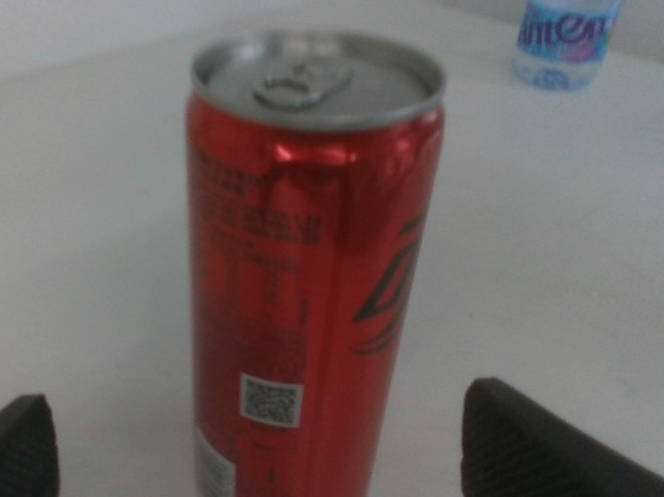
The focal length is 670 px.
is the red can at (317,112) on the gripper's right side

Yes

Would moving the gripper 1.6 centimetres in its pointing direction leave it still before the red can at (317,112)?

Yes

